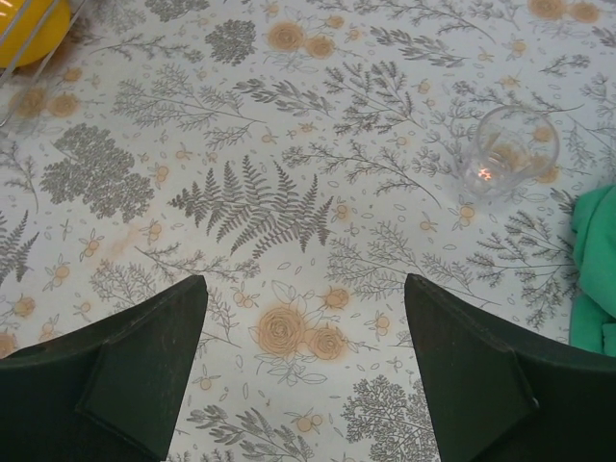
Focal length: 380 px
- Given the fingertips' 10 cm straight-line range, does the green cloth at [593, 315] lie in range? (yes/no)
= No
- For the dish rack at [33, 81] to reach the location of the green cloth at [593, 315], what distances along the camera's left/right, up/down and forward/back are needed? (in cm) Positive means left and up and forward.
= -53.6, -23.4, -9.9
